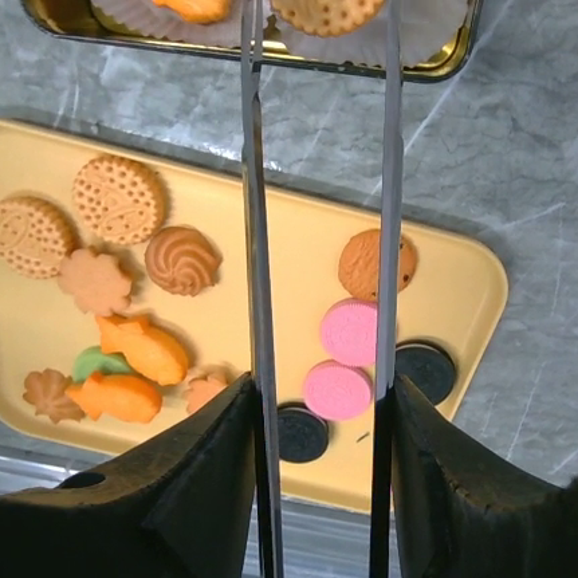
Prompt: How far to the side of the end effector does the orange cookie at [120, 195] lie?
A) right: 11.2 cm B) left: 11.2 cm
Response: B) left: 11.2 cm

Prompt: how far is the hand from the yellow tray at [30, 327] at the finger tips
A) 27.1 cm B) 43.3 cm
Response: A) 27.1 cm

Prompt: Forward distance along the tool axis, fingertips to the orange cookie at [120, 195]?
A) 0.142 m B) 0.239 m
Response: A) 0.142 m

